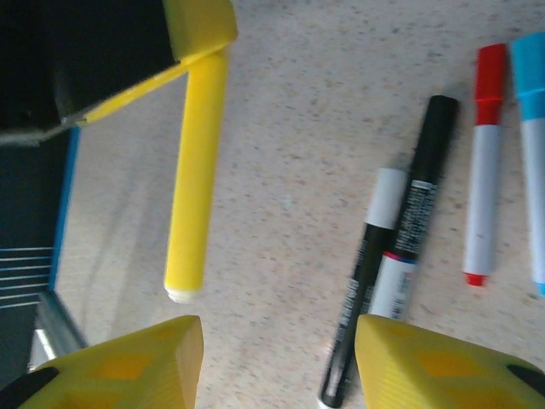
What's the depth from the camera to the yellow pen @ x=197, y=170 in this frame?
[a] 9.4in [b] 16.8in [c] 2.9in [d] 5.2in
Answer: d
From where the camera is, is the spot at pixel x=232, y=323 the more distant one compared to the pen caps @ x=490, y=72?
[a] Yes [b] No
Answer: a
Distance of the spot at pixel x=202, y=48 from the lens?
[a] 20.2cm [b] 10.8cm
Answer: b
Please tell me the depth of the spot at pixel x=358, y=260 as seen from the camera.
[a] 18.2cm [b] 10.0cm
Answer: a
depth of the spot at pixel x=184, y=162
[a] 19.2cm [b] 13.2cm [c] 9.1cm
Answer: b
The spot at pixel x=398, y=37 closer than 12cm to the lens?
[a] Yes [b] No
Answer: b
